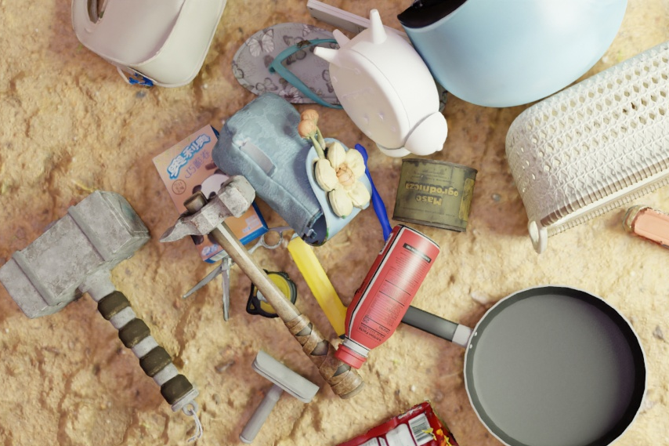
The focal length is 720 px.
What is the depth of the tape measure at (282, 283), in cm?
90.5
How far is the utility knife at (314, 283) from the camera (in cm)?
89.9
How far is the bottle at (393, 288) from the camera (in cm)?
85.8
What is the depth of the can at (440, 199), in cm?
84.8
